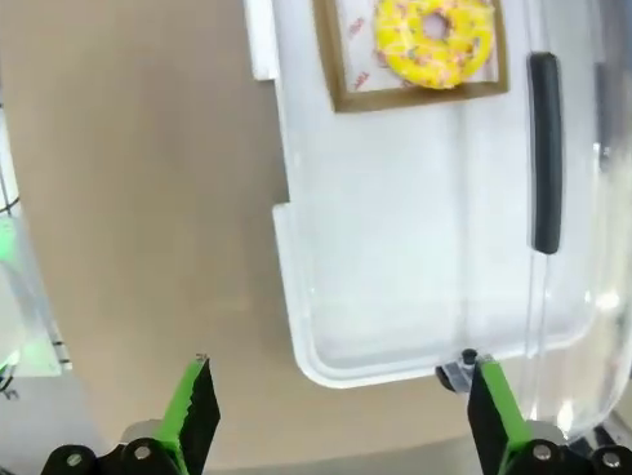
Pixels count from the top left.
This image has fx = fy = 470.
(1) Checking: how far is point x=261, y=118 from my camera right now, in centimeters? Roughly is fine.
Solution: roughly 37cm
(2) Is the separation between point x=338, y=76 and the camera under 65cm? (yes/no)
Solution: yes
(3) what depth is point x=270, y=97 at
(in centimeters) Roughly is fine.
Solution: roughly 37cm
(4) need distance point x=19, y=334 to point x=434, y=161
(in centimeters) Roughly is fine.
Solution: roughly 56cm
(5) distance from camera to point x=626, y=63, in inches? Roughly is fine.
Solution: roughly 13in
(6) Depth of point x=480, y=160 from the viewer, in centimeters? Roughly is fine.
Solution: roughly 38cm
